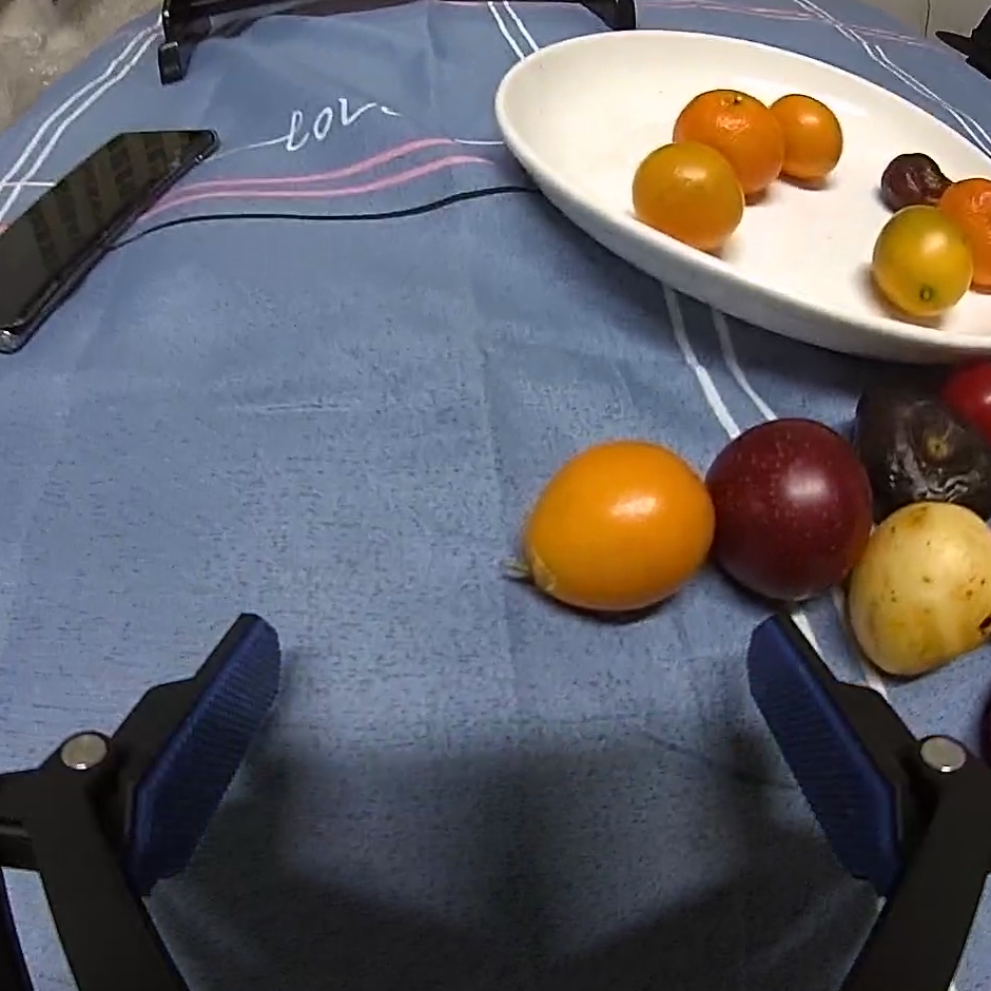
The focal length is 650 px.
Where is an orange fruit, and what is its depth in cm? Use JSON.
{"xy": [619, 526], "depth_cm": 12.0}
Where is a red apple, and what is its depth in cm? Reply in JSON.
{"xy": [789, 488], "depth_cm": 12.3}
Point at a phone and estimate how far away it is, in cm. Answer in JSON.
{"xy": [27, 269], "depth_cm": 20.1}
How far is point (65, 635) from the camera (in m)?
0.12
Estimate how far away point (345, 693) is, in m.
0.12
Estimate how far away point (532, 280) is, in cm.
20.7
